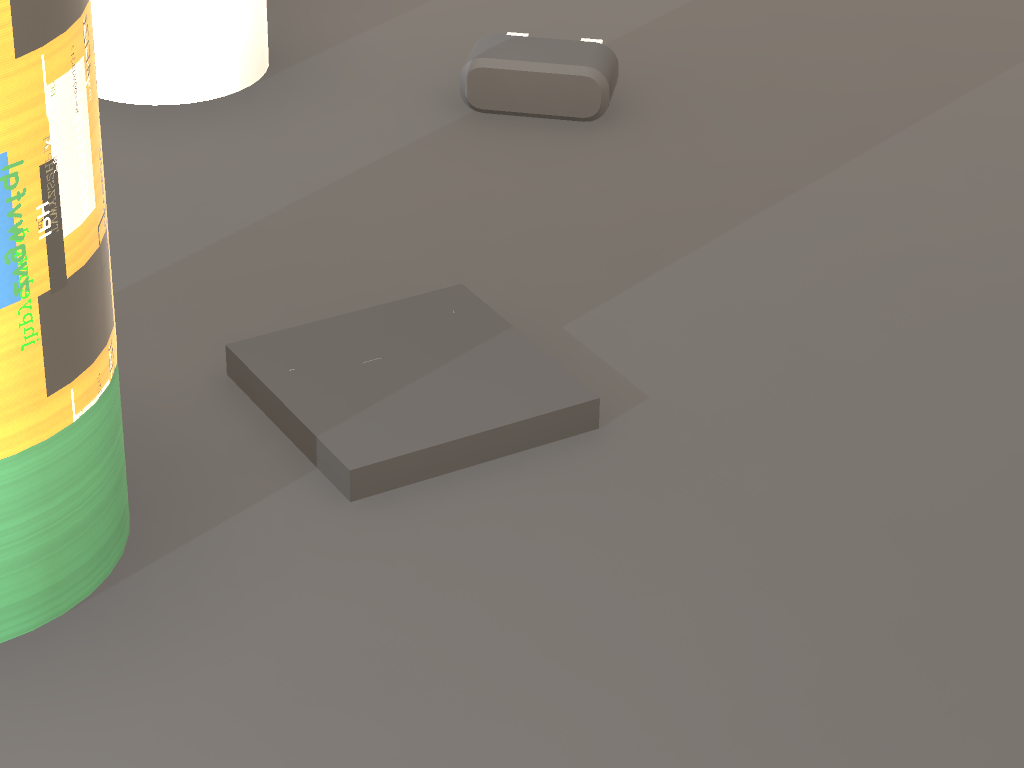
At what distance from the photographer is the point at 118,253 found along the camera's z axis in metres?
0.61

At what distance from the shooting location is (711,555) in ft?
1.62

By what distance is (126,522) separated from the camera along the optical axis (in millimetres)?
494

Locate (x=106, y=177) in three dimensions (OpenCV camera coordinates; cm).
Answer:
(-10.8, -5.5, 64.6)

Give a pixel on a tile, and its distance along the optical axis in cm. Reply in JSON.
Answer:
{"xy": [410, 390], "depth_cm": 53.4}

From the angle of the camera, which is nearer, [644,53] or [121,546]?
[121,546]

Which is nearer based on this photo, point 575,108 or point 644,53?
point 575,108

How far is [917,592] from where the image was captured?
48.4 cm

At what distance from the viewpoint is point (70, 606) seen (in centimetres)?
47.4

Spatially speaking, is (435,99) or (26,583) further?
(435,99)

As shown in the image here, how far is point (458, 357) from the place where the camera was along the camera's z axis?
548mm

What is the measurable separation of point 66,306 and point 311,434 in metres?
0.09

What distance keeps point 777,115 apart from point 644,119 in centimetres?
3.8

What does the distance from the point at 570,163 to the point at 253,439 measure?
16.3 centimetres

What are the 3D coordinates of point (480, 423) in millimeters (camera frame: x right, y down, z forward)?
(-7, 9, 523)

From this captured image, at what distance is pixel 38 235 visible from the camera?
1.425 ft

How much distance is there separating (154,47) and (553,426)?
8.34 inches

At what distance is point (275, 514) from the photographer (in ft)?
1.66
